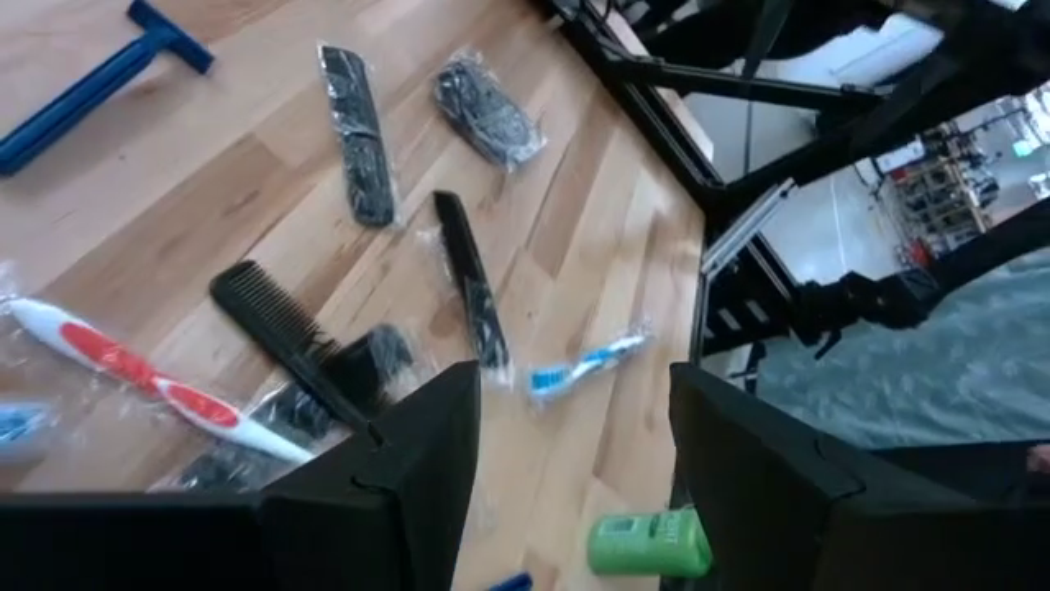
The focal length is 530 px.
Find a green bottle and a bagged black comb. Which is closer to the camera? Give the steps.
Green bottle: pixel (650, 544), depth ≈ 32.5 cm
Bagged black comb: pixel (456, 237), depth ≈ 36.4 cm
Compare the depths: 32.5 < 36.4
Closer: green bottle
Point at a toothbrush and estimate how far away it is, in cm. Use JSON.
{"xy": [53, 325], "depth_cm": 19.9}
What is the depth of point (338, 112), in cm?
33.4
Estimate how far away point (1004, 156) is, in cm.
308.2
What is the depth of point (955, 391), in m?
1.649
